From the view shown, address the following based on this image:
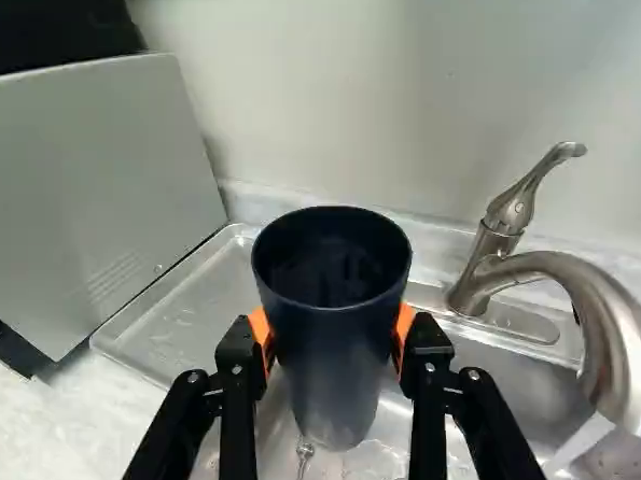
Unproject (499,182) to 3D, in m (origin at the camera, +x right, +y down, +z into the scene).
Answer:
(0.267, -0.085, 0.379)

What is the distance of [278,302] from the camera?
9.9 cm

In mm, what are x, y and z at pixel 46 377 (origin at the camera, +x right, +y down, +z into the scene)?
(-366, 184, 335)

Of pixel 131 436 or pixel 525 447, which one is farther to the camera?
pixel 131 436

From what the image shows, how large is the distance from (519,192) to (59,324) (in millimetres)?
565

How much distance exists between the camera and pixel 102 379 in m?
0.332

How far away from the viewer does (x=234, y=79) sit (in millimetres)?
455

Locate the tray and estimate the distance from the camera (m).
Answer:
[182, 311], 0.417 m

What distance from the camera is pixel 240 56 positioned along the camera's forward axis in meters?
0.430

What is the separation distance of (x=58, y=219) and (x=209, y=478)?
0.361 m

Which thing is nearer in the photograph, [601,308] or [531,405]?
[601,308]

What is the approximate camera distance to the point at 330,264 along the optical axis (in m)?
0.169

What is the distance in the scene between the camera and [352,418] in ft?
0.498

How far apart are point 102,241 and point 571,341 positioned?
26.31 inches

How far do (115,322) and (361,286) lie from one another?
39.9 centimetres

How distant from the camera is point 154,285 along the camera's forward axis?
0.429 metres

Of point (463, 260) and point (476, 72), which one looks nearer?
point (476, 72)

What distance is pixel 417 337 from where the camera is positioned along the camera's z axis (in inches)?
4.93

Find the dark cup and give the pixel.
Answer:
[337, 358]
